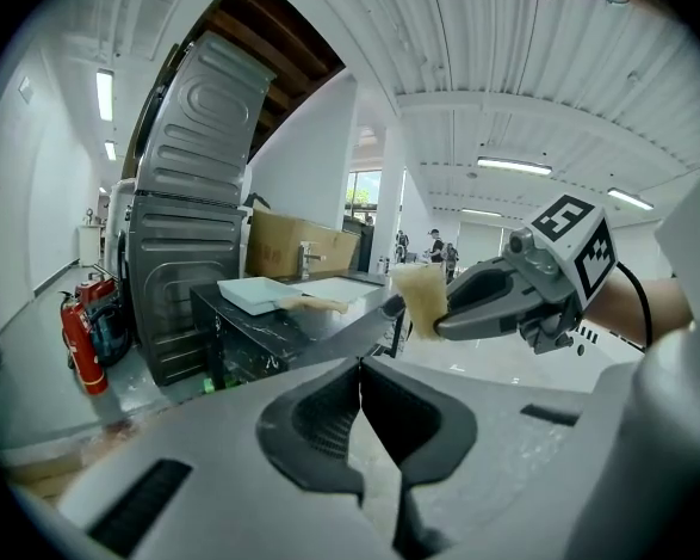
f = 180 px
1. Which of these two is further from the camera: the surface at (432, 160), the surface at (459, 182)?
the surface at (459, 182)
2. Looking at this photo, what's the depth of the surface at (310, 172)? Round it.
154cm
3. depth check: the surface at (220, 338) vs the surface at (212, 247), which is farther
the surface at (212, 247)
4. how far the surface at (432, 160) from the surface at (474, 343)
Round it.
339cm
5. i need the depth for the surface at (474, 343)
Round it.
204cm
